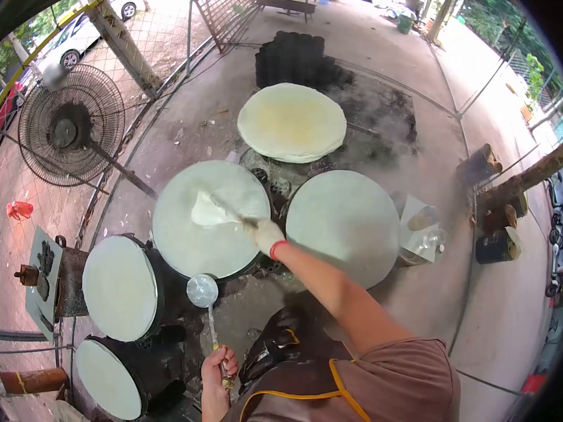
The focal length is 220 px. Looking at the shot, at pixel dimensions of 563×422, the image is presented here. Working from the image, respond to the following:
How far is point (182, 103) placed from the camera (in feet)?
6.364

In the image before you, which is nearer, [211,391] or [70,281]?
[211,391]

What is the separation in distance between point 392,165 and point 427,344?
1769mm

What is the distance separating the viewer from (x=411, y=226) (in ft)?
3.314

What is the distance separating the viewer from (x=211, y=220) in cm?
62.6

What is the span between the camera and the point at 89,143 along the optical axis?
559mm

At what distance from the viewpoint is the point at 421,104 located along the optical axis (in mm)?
2047

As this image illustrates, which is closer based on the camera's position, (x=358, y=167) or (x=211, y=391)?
(x=211, y=391)

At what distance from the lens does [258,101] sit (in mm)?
776

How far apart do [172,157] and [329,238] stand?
165.2 cm

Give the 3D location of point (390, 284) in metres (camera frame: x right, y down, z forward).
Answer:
(0.784, 0.510, 1.335)

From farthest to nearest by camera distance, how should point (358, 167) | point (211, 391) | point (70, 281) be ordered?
point (358, 167) → point (70, 281) → point (211, 391)

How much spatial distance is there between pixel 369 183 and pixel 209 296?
632mm

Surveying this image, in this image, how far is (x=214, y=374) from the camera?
31.8cm

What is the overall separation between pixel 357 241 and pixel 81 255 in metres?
1.224

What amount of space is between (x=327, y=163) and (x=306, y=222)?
3.898 ft

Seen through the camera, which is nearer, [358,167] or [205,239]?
[205,239]

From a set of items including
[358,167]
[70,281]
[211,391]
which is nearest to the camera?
[211,391]

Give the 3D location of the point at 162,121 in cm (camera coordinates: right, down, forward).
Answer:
(-120.1, -93.5, 183.1)

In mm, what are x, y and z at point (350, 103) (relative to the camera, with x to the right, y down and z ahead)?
(657, -994, 1764)

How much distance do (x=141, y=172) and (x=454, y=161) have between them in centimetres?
322.7

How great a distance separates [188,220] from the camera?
629 millimetres

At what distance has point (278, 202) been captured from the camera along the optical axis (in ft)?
3.390
